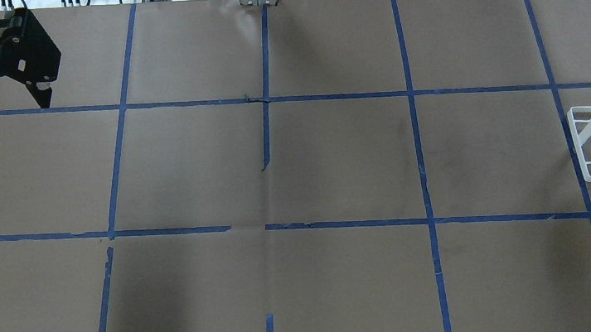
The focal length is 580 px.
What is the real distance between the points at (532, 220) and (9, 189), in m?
0.818
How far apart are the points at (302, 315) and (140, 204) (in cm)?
30.7
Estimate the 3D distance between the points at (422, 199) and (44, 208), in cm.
59.4
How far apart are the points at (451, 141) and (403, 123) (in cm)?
8.2
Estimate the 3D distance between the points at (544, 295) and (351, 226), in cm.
28.5
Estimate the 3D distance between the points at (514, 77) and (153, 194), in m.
0.630
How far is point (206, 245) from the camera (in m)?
0.875
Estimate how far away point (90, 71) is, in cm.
103.4
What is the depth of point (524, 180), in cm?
89.3
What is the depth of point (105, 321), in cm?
83.6
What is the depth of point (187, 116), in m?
0.981
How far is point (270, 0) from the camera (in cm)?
105.0
